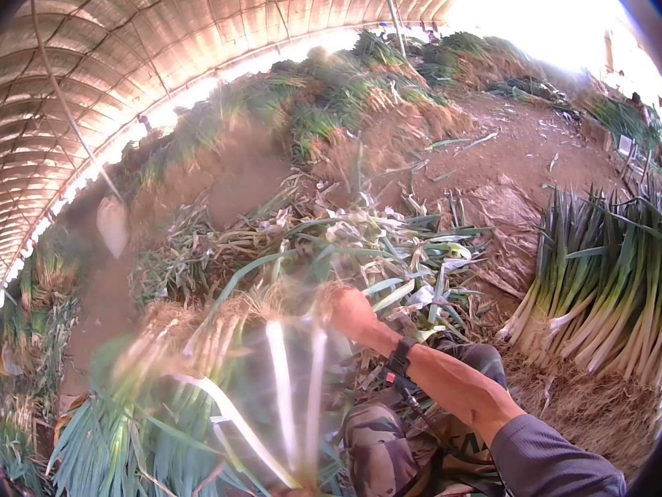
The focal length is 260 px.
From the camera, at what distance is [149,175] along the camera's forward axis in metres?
2.04

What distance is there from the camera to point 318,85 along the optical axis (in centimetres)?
185.9

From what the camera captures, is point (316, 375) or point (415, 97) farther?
point (415, 97)

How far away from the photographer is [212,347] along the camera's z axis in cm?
64.7

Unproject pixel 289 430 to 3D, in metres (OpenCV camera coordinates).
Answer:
(-0.059, 0.275, 0.310)

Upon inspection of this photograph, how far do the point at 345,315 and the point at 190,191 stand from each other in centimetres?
216.7

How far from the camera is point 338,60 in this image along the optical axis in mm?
1800

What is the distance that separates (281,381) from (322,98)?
2.01m

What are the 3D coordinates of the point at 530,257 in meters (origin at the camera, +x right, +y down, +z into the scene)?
(0.887, 0.027, 0.872)

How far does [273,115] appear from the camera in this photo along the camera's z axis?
2.02m

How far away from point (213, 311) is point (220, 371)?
0.19 meters

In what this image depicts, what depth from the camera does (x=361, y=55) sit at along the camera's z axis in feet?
6.65

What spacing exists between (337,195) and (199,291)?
0.97 metres

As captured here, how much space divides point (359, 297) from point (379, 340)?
0.272 ft

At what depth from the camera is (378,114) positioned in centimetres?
153.6

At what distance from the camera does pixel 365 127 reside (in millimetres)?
1613

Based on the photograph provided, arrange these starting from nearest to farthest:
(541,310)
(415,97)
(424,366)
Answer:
(424,366) → (541,310) → (415,97)

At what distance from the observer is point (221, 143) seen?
202.8cm

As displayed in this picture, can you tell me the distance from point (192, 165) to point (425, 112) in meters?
2.05

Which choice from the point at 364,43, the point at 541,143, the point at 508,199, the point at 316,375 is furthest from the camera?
the point at 364,43

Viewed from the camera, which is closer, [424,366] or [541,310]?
[424,366]

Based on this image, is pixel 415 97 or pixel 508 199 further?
pixel 415 97

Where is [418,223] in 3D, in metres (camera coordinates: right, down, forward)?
(0.421, -0.119, 1.171)
